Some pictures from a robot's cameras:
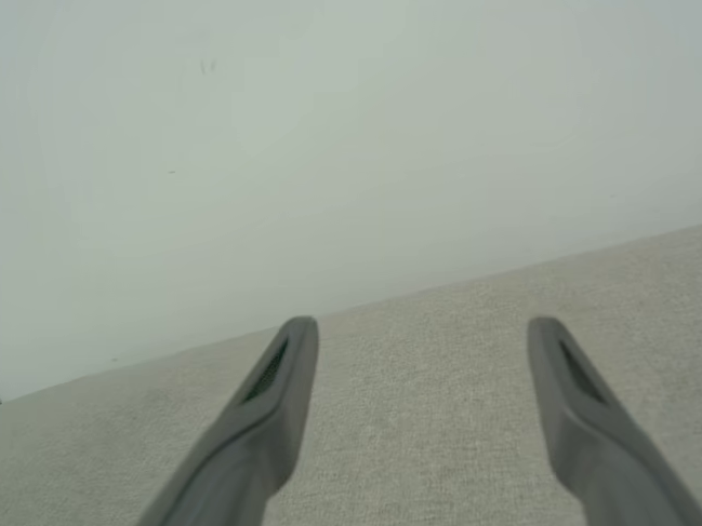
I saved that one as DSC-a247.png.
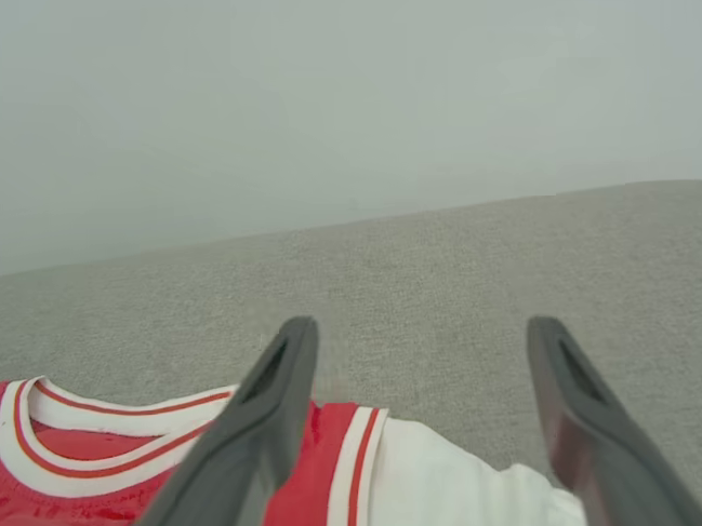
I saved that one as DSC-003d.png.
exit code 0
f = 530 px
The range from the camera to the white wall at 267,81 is 57.6 cm.
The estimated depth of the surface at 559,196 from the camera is 45.6 cm.
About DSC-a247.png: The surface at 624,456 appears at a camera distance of 6.7 cm.
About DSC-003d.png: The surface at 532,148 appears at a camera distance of 59.9 cm.
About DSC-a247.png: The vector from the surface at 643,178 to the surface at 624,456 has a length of 56.7 cm.
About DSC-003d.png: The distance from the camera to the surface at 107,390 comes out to 31.8 cm.
